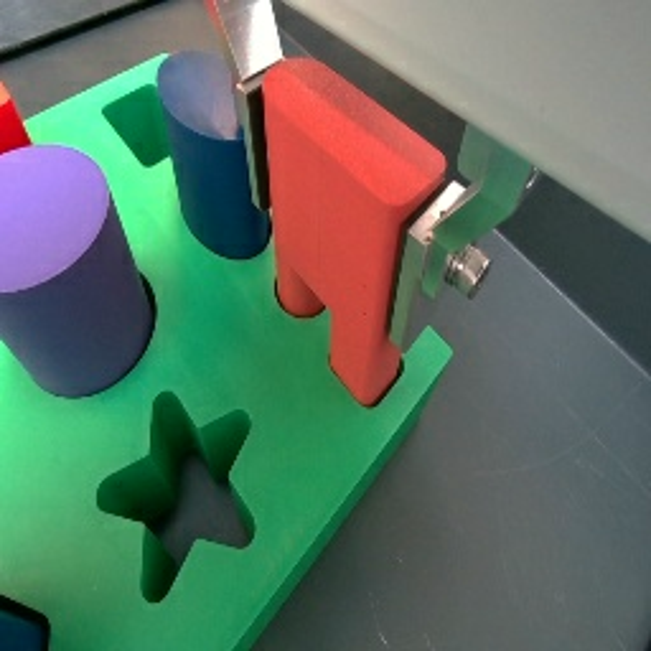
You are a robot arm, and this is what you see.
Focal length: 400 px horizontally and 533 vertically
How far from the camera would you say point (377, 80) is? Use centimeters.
32
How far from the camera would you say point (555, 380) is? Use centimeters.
23
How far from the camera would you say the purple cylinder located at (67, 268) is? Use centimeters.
12
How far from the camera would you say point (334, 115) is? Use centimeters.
12
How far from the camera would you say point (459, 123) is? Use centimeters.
28
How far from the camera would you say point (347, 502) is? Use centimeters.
16
